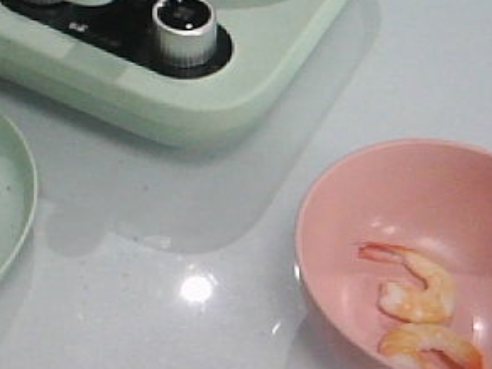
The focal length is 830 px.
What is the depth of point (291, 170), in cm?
46.3
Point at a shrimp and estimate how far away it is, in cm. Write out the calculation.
Position in the image: (413, 344)
Opposite edges: (381, 340), (483, 358)
Size in the image = √((483 − 381)² + (358 − 340)²) = 104 px
Physical size ≈ 4.6 cm
Distance = focal length × physical size ÷ size in the image = 830 × 4.6 ÷ 104 = 36.7 cm
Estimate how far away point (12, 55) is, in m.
0.429
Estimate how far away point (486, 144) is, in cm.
48.7
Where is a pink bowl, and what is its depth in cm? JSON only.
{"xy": [457, 203], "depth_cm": 41.0}
